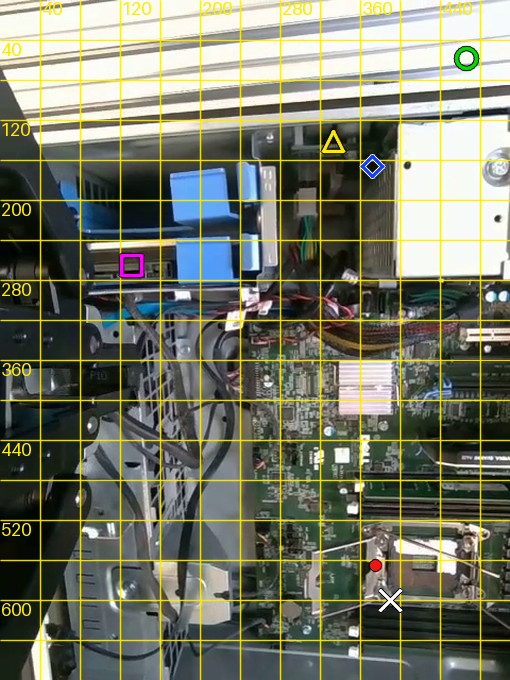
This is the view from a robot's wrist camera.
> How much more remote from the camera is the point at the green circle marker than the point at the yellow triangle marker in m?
0.108
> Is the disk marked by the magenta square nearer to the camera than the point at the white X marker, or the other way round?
disk marked by the magenta square
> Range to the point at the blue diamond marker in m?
0.206
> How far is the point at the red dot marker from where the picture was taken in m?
0.349
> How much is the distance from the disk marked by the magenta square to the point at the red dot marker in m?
0.313
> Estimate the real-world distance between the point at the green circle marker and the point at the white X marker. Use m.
0.434
